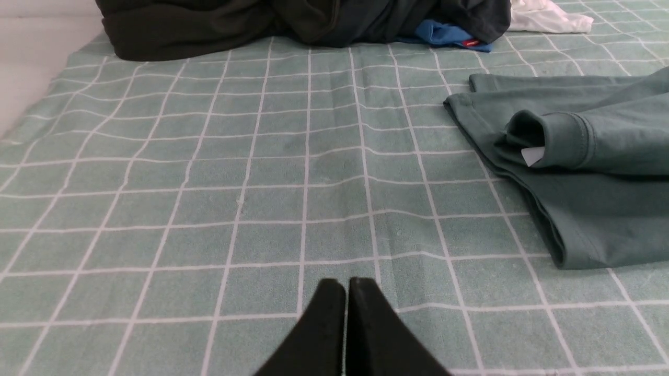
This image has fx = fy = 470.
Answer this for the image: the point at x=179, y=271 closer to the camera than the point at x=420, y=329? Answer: No.
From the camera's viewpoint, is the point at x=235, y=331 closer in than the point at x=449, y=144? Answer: Yes.
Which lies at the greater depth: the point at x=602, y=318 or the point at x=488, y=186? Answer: The point at x=488, y=186.
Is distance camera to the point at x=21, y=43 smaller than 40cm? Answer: No.
